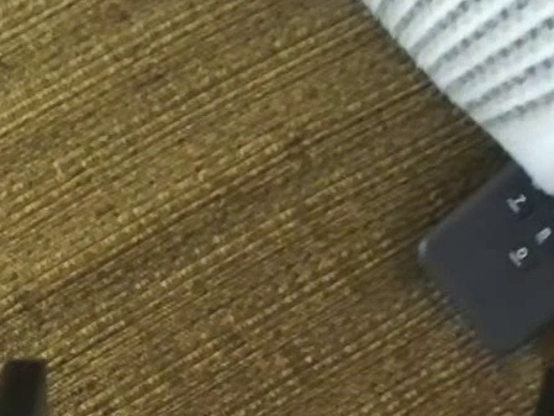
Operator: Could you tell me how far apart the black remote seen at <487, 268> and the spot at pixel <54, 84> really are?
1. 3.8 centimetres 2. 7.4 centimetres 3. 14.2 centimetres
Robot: 3
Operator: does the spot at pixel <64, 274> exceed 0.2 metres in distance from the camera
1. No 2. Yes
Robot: 2
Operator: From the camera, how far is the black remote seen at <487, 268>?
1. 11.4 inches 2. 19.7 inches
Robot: 1
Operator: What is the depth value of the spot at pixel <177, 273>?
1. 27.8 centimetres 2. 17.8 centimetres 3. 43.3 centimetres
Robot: 1
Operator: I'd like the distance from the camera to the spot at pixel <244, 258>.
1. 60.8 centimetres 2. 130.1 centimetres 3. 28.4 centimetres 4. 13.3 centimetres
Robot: 3
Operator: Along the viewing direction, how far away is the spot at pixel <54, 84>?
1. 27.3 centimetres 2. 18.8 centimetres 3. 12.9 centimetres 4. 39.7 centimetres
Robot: 1
